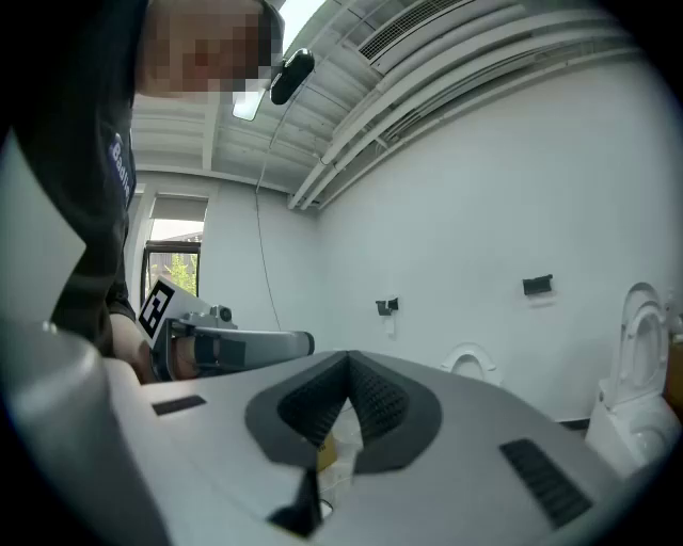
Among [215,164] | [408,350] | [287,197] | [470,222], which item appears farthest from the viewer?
[287,197]

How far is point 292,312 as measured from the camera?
76.02 inches

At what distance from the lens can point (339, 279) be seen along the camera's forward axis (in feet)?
6.585

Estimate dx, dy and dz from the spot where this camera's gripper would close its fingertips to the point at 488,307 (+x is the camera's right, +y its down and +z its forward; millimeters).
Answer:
(942, 193, 724)

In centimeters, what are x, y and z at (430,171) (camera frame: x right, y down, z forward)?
(72.5, -83.4, 114.0)

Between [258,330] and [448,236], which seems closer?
[448,236]

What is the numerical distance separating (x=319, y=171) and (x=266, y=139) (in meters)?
0.733

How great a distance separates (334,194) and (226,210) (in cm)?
141.4

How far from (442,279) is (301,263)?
169.8 centimetres

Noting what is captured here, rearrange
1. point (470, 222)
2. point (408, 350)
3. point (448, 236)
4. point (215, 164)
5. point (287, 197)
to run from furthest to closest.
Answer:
1. point (287, 197)
2. point (215, 164)
3. point (408, 350)
4. point (448, 236)
5. point (470, 222)

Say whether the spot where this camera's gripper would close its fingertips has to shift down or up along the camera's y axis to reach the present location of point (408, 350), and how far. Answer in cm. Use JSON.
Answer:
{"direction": "down", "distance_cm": 65.3}

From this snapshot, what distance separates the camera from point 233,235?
5.593 ft

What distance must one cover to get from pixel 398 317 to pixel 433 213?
3.039ft

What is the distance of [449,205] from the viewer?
41.10 inches

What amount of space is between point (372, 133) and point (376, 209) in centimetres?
73.1

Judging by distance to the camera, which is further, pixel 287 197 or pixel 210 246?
pixel 287 197

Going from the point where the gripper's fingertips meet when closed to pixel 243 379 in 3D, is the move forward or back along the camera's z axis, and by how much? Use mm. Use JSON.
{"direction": "back", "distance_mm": 48}

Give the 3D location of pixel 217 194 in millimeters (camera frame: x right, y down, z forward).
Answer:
(-1640, -972, 1645)

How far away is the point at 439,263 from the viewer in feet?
3.653

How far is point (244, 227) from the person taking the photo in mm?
1805

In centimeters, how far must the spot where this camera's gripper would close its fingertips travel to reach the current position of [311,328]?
207.6

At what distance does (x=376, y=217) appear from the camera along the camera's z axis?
1.599 metres

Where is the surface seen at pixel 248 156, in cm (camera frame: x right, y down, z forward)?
(-118.7, -140.3, 156.6)

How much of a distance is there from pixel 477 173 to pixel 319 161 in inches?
56.87

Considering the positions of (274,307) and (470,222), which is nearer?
(470,222)

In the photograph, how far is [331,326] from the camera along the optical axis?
2.115 m

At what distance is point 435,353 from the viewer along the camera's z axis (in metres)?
1.080
